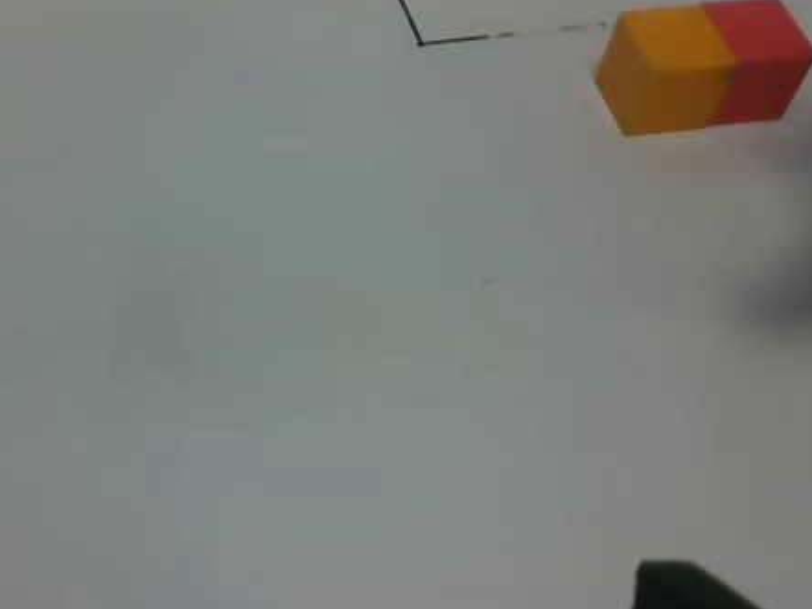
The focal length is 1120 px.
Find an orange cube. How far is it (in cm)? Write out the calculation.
Position in the image: (669, 68)
Endpoints: (596, 75), (736, 64)
Size in the image = sqrt((736 - 596)^2 + (75 - 64)^2) = 140 px
Actual size: about 6.1 cm
Distance = focal length * actual size / size in the image = 1120 * 6.1 / 140 = 48.8 cm
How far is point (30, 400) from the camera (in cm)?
41.2
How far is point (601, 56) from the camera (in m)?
0.538
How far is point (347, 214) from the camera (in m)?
0.472
